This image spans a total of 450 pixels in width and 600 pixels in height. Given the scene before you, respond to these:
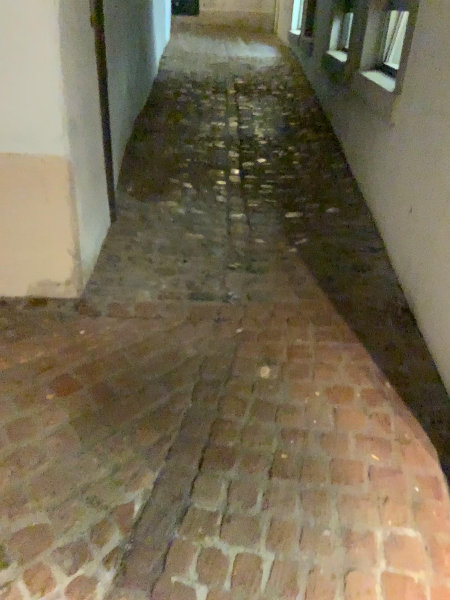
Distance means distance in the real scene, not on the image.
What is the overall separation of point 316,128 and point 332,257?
7.25ft

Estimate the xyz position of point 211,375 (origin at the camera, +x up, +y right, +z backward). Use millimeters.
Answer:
(-289, -46, -1774)

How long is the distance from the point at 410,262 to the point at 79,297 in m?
1.40

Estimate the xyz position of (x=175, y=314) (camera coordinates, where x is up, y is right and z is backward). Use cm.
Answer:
(-8, -20, -205)

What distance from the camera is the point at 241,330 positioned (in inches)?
78.5

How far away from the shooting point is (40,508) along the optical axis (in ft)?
4.26

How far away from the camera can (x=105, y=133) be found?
2.46m

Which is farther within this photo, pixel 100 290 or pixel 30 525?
pixel 100 290

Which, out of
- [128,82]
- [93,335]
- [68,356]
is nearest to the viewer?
[68,356]

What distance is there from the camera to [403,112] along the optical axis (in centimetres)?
233

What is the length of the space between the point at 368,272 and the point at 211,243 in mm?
786

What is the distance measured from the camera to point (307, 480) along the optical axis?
4.62 ft

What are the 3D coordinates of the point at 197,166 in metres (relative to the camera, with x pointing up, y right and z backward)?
(0.87, -0.19, -3.45)

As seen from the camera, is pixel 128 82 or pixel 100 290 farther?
pixel 128 82

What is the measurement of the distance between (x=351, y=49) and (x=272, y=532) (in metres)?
3.46

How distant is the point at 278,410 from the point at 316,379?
20 centimetres

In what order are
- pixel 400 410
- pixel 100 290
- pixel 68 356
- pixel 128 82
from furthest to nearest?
pixel 128 82 > pixel 100 290 > pixel 68 356 > pixel 400 410

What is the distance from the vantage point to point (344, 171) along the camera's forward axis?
345cm

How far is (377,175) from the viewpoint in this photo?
2730mm

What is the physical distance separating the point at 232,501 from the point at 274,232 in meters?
1.64

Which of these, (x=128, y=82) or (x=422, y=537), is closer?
(x=422, y=537)

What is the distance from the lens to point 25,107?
1690mm

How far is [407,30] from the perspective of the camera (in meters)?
2.37
